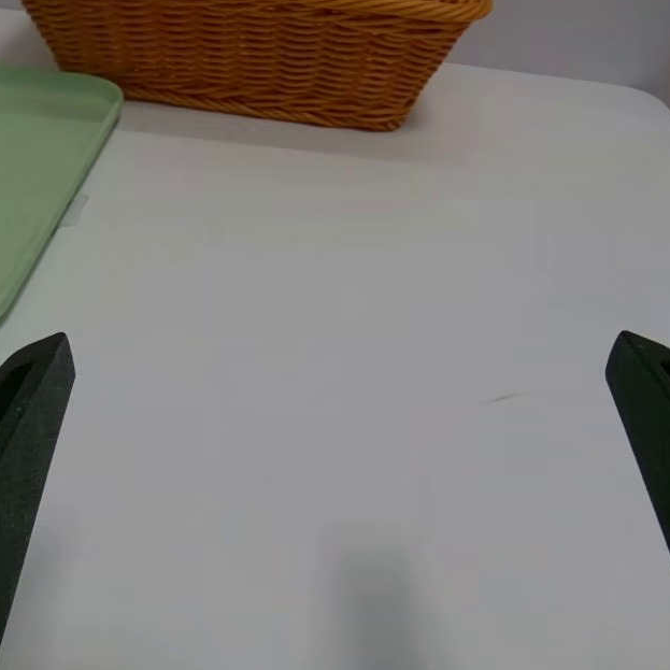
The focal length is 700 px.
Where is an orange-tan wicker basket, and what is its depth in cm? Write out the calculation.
Location: (322, 59)
Edge pixels: (57, 61), (441, 61)
Apparent size = 441 - 57 = 384 px
Physical size ≈ 23.5 cm
Distance from the camera = focal length · physical size / apparent size = 700 · 23.5 / 384 = 42.8 cm
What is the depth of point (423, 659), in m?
0.190
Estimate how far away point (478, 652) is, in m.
0.193
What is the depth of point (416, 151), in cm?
43.0
